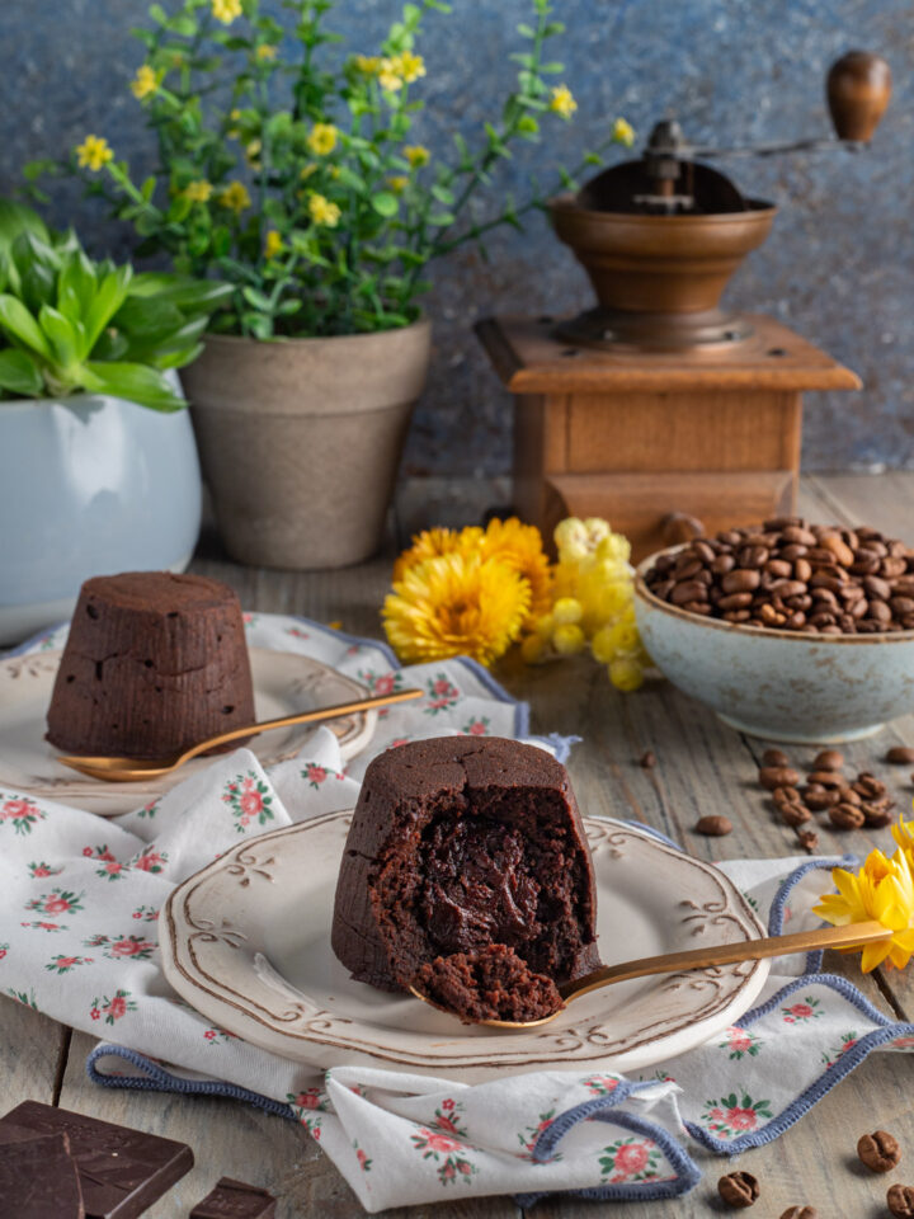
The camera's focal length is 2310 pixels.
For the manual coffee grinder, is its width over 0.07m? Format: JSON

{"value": true}

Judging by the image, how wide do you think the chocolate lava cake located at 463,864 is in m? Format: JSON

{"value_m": 0.073}

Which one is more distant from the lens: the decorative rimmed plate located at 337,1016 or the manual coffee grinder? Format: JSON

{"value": "manual coffee grinder"}

